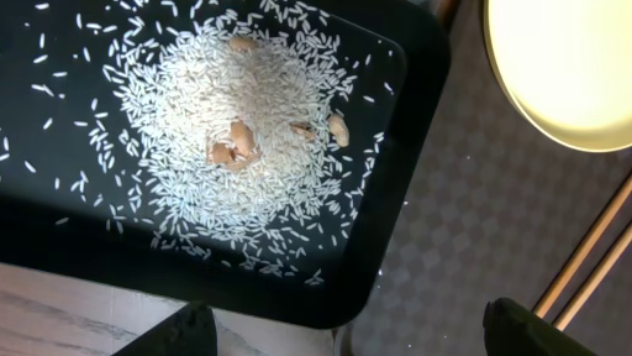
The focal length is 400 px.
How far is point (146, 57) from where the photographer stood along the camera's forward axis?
9.07 inches

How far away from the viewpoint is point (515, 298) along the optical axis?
29.3 centimetres

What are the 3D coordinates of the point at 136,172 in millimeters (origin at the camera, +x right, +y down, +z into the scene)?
(-103, -3, 238)

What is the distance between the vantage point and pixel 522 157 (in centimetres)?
27.7

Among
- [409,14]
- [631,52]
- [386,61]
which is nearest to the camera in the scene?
[409,14]

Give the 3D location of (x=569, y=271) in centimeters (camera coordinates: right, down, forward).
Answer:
(19.7, 7.2, 29.4)

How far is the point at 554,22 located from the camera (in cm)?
26.4

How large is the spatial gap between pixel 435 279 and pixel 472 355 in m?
0.07

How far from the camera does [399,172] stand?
0.24m

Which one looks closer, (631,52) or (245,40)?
(245,40)

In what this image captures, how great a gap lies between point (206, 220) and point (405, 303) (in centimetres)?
14.6

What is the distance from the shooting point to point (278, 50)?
9.46 inches

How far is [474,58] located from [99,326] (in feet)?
0.96

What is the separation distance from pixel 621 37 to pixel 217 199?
1.004ft

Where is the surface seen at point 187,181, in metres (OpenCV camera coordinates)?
(-0.075, 0.002, 0.243)

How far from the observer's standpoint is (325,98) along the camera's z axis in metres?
0.25

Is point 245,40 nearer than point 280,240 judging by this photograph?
Yes

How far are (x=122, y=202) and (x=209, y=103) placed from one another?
0.08 m

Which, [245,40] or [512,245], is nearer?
[245,40]

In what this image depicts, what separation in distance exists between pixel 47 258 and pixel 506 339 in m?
0.21

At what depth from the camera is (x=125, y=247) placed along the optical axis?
0.24 m

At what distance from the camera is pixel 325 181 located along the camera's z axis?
0.26 meters

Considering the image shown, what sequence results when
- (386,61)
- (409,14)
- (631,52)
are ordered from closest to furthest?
(409,14) → (386,61) → (631,52)
